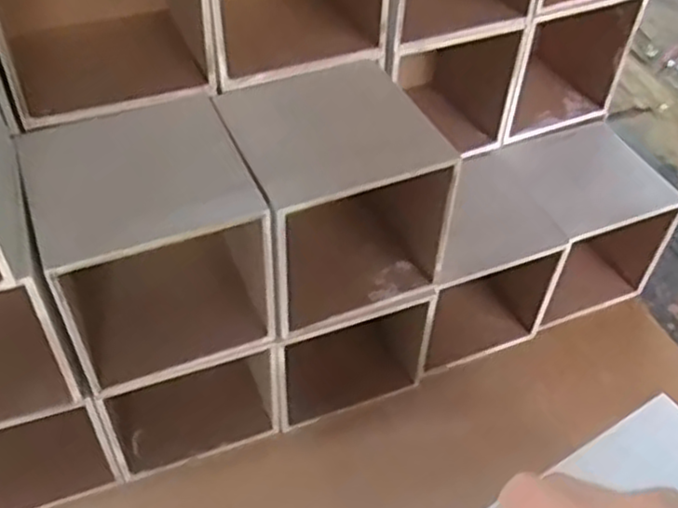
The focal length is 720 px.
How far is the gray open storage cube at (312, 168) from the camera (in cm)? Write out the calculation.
Edge pixels: (286, 78), (353, 311)
True size: about 15.2 cm
Apparent size = sqrt((353 - 286)^2 + (311 - 78)^2) = 242 px
Depth = focal length * true size / apparent size = 720 * 15.2 / 242 = 45.2 cm
